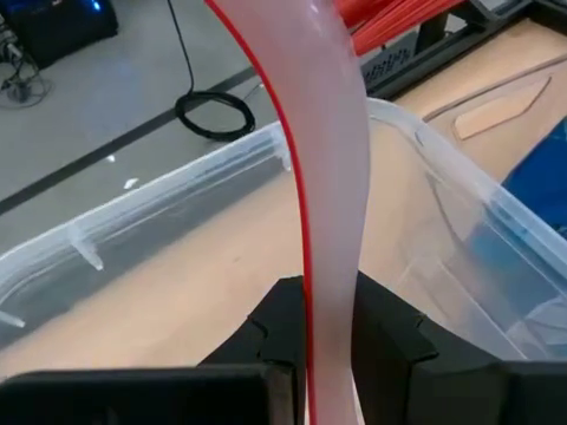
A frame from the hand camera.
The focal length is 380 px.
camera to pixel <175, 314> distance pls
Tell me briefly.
It's roughly 11.0 inches from the lens.
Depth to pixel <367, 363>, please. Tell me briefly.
About 3.1 inches from the camera.
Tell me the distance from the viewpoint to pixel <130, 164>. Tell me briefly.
Roughly 59.2 inches.
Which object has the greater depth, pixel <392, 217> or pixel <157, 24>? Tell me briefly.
Pixel <157, 24>.
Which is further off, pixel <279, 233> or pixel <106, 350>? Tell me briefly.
It would be pixel <279, 233>.
